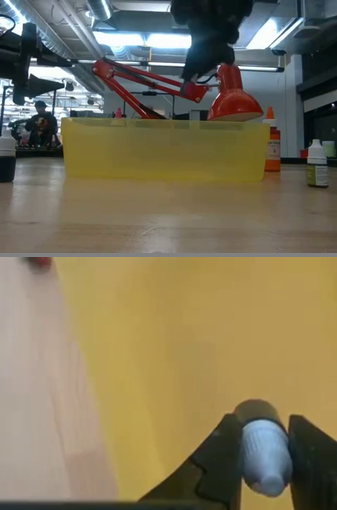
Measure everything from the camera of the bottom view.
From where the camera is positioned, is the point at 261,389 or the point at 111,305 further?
the point at 111,305

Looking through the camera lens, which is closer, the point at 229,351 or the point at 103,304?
the point at 229,351

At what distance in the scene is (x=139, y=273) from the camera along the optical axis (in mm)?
277

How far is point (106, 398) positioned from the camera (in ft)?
0.877

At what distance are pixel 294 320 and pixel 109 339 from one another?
0.140m

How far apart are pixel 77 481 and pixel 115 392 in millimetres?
68

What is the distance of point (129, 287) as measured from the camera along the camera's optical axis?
27.7 centimetres

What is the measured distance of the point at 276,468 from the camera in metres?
0.085

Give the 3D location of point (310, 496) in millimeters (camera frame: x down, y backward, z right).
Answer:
(27, -78, 34)

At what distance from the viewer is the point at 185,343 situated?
0.260m

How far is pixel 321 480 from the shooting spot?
0.230 feet

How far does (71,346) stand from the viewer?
11.01 inches

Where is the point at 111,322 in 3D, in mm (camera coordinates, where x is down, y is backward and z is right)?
(-46, -275, -42)

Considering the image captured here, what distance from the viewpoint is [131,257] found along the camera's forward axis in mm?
281

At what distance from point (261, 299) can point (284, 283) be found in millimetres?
21

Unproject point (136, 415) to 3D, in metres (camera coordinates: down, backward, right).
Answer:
(0.023, -0.260, -0.022)

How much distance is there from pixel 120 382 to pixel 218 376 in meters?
0.073

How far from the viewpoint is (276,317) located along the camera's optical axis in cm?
24.8

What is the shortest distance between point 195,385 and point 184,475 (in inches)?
7.36

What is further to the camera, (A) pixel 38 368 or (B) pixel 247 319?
(A) pixel 38 368

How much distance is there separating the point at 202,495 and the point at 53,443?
0.749 feet
